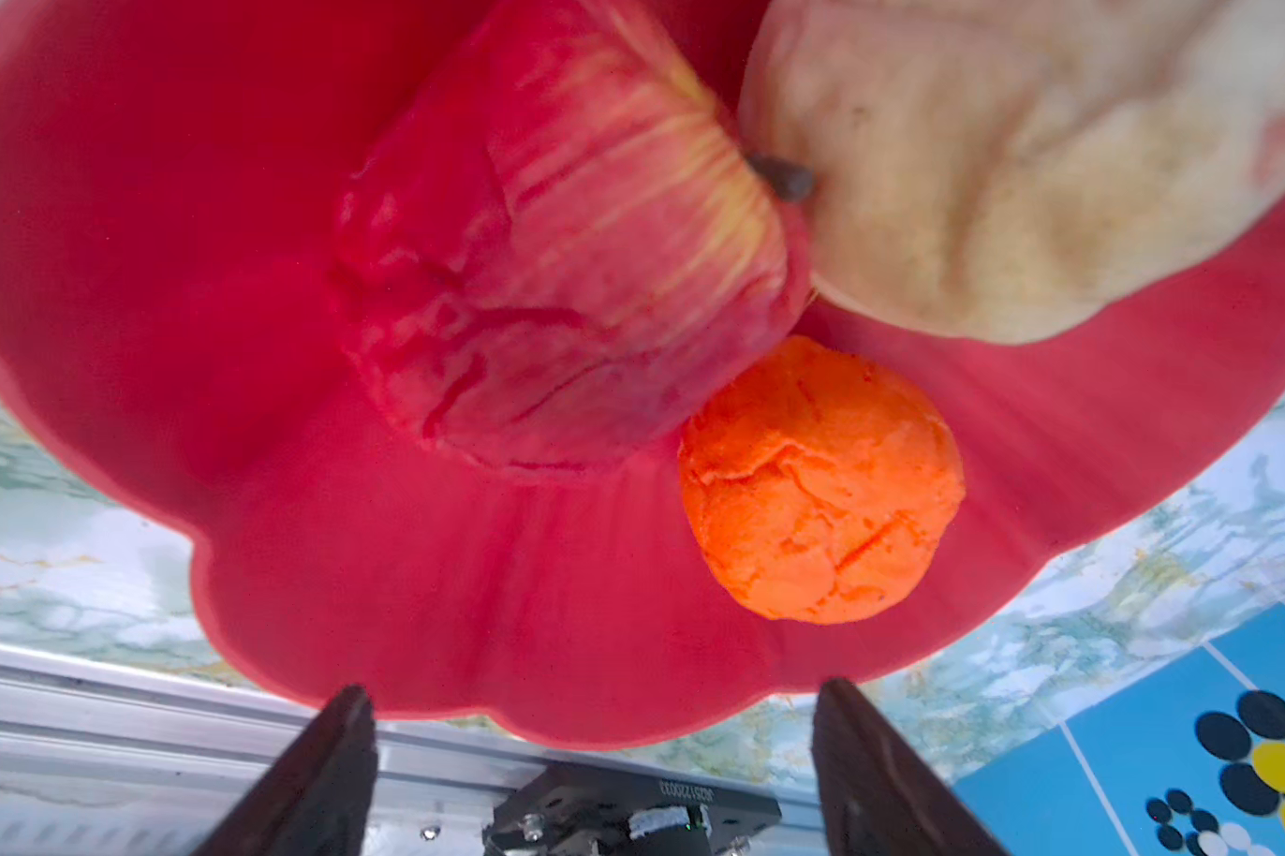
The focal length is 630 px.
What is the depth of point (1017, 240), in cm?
7.6
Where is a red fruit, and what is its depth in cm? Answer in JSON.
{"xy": [570, 251], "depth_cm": 7.5}
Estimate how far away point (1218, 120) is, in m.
0.064
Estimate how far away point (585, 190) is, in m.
0.073
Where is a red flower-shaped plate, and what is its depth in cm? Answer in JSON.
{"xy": [170, 95], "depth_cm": 7.7}
